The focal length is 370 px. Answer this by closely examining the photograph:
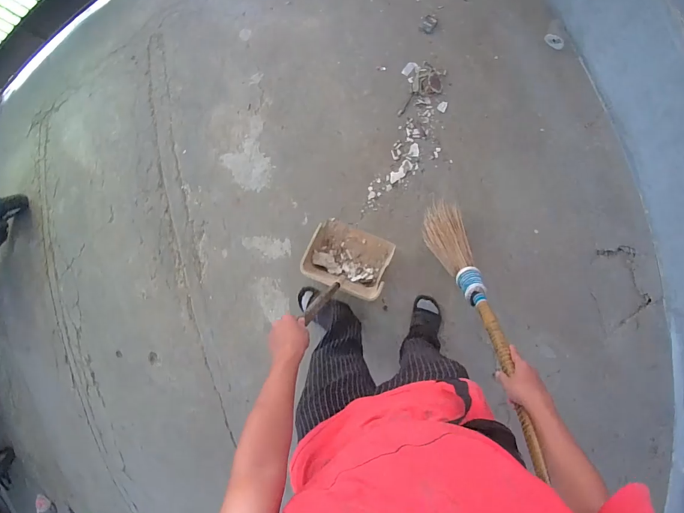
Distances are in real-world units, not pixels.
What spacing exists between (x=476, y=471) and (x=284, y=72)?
152.2cm

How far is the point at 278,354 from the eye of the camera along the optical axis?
0.584 metres

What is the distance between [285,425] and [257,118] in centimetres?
129.4

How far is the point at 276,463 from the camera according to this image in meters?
0.394

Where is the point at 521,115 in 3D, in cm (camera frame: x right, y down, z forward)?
(72.7, -58.1, 130.3)

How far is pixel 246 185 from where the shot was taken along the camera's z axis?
56.03 inches

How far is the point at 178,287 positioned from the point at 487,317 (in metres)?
1.280

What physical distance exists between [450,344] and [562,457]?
3.060 ft

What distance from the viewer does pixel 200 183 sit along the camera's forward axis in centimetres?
148.5

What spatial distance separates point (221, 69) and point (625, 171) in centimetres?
181.3

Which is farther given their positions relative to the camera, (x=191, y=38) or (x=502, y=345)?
(x=191, y=38)

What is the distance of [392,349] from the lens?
4.517 feet

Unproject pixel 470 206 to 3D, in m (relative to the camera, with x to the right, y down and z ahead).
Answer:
(0.485, -0.193, 1.337)

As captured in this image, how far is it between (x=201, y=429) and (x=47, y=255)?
1.363 m

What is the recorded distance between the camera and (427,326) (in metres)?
1.292

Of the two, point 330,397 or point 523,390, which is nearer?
point 523,390

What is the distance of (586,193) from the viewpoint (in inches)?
49.02

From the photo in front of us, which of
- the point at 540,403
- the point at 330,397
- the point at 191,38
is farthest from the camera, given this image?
the point at 191,38

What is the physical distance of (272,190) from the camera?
143.2 cm

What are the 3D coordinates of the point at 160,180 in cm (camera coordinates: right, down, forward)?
(-83.8, -35.4, 153.1)

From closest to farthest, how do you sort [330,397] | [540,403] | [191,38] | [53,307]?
[540,403] < [330,397] < [191,38] < [53,307]

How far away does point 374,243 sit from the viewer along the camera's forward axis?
4.199ft

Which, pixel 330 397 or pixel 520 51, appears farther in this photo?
pixel 520 51
